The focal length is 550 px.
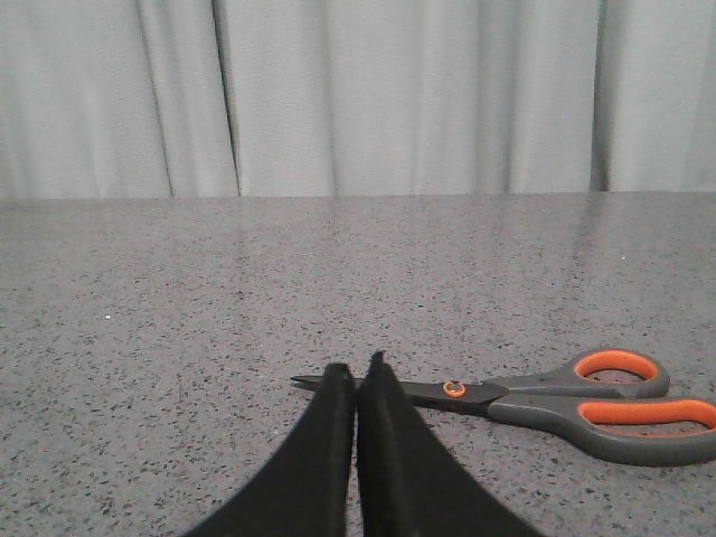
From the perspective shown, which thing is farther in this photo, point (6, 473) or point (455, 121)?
point (455, 121)

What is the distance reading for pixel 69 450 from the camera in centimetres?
23.8

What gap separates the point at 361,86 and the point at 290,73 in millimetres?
77

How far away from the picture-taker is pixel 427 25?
0.530 meters

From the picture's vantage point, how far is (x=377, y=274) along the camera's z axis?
0.410 metres

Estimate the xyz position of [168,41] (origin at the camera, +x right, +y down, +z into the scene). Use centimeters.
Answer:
(-18.4, -19.7, 53.6)

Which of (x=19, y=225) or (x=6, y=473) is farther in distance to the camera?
(x=19, y=225)

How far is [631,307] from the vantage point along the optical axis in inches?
14.29

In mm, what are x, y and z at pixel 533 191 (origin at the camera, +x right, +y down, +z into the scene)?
(193, -61, 615)

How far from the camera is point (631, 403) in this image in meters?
0.255

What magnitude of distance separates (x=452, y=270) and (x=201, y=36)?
32.9 cm

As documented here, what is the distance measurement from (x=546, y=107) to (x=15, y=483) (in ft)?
1.786

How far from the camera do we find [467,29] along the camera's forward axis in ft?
1.784

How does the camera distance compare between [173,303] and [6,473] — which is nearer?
[6,473]

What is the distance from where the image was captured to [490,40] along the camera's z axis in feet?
1.874

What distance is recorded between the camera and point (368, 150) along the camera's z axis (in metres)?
0.599

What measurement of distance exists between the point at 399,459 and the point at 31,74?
23.38 inches

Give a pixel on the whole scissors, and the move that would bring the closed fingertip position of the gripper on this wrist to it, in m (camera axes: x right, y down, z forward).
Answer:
(525, 399), offset (0.077, 0.038, 0.139)
